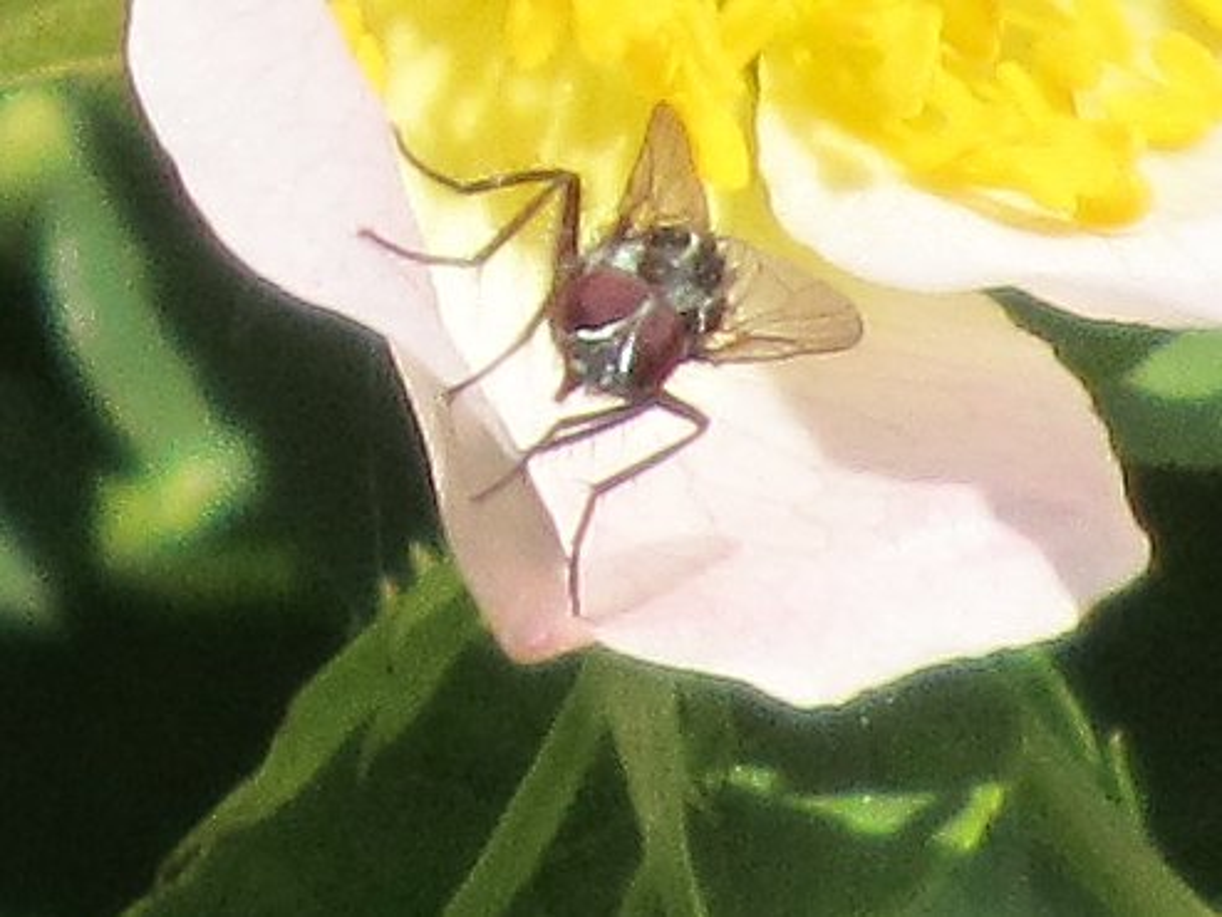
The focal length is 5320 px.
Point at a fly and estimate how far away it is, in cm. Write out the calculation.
Pixel: (645, 303)
Endpoints: (363, 234), (858, 328)
Span in the image = sqrt((858 - 363)^2 + (328 - 234)^2) = 504 px
Real span: about 1.1 cm
Distance from the camera = focal length * real span / span in the image = 5320 * 1.1 / 504 = 11.6 cm
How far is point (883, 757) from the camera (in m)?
0.126
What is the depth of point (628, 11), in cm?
11.6
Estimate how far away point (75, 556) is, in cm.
13.4
